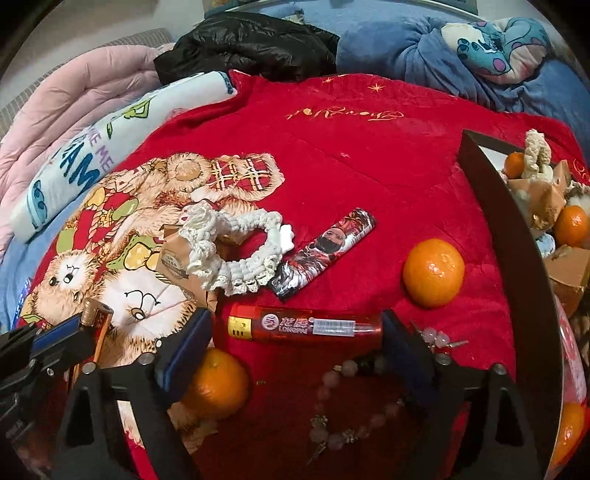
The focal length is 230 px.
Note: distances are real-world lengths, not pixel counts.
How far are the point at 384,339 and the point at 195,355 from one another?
0.269 ft

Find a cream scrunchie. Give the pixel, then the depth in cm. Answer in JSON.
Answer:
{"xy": [236, 251], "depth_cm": 14.6}

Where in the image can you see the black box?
(516, 229)

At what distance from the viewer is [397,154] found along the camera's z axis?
20.6 centimetres

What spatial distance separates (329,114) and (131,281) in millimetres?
330

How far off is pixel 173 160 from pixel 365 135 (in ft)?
0.78

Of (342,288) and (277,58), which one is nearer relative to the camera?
(342,288)

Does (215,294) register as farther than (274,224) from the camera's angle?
No

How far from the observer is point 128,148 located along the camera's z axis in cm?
30.6

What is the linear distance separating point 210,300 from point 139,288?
77 millimetres

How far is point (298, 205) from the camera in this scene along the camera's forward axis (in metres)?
0.17

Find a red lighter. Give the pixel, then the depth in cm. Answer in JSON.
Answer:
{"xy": [306, 327], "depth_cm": 10.0}

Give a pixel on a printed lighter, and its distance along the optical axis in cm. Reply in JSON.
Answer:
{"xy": [324, 255], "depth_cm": 12.7}

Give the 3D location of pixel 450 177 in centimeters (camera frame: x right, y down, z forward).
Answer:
(15.3, -7.2, 17.5)

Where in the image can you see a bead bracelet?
(343,369)

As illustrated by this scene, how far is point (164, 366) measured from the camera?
6.2 centimetres

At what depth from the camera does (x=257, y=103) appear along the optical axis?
38.9 cm

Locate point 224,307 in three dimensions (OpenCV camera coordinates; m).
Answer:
(-0.040, 0.032, 0.123)

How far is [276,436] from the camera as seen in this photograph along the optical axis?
0.08 m

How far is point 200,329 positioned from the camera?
0.09 meters

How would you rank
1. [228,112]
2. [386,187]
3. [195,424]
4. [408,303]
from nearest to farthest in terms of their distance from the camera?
[195,424], [408,303], [386,187], [228,112]

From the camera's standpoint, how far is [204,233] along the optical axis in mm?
102
